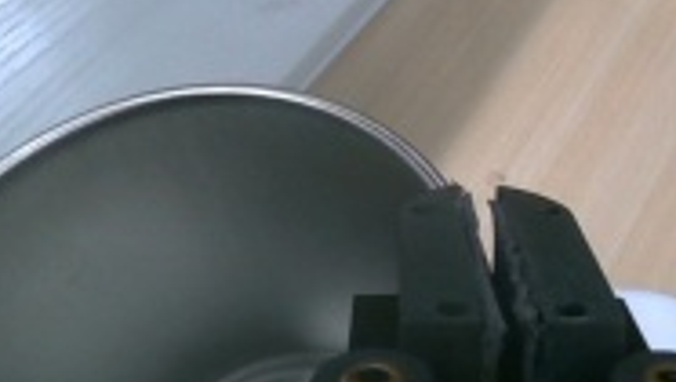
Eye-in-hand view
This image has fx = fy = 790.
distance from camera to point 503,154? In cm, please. approximately 24.6 centimeters
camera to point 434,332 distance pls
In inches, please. approximately 3.1 inches
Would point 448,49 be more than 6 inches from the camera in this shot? yep
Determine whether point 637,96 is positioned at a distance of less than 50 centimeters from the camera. yep
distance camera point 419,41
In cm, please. approximately 27.6 centimeters
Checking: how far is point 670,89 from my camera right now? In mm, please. approximately 256 millimeters
